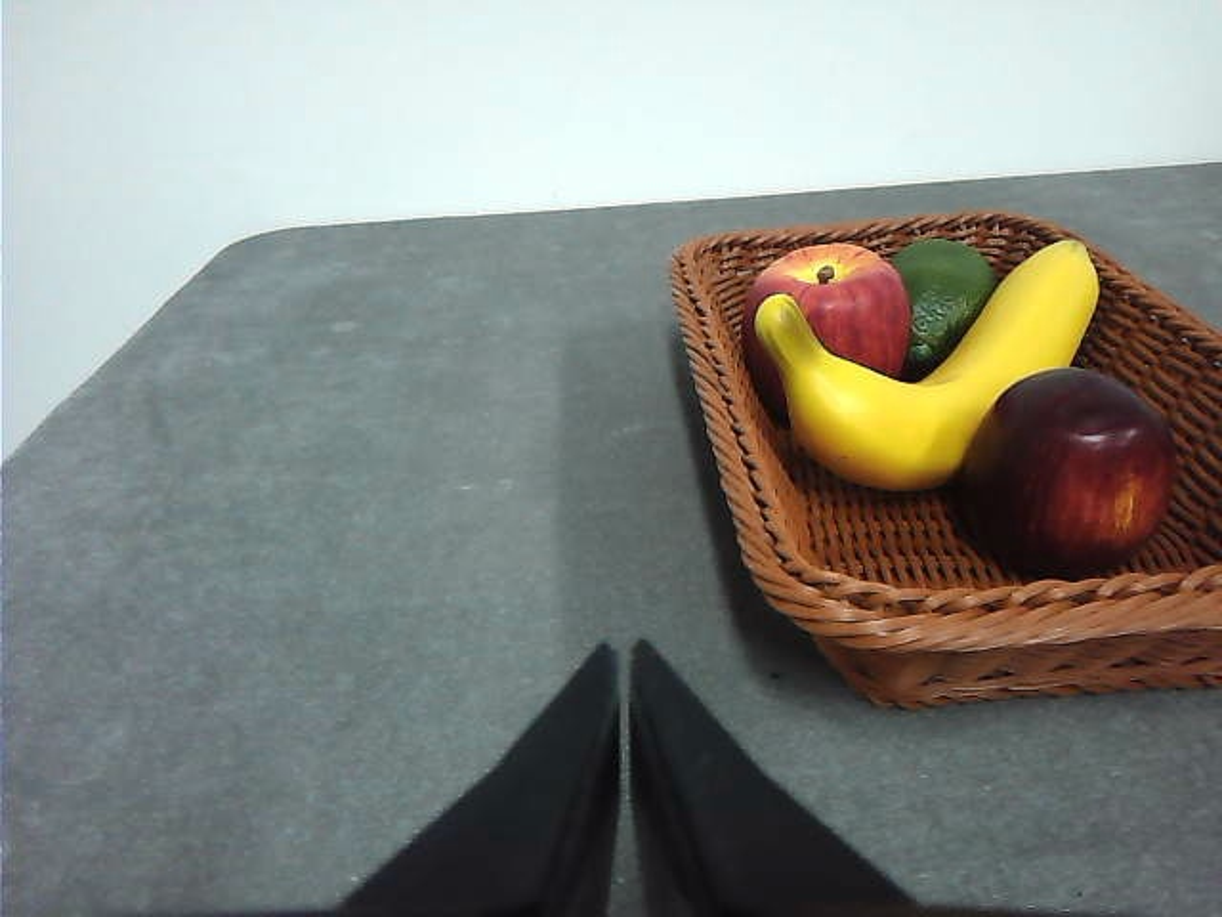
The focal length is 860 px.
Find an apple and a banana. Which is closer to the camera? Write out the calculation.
Apple: pixel (1066, 476), depth ≈ 26.2 cm
Banana: pixel (888, 434), depth ≈ 29.6 cm
Compare the depths: 26.2 < 29.6
Closer to the camera: apple
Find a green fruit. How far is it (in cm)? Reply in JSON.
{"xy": [948, 276], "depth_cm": 38.7}
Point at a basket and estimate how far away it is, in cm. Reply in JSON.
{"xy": [923, 621], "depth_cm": 20.6}
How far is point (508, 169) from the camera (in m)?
0.675
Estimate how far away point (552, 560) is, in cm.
32.8
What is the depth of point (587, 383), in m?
0.447
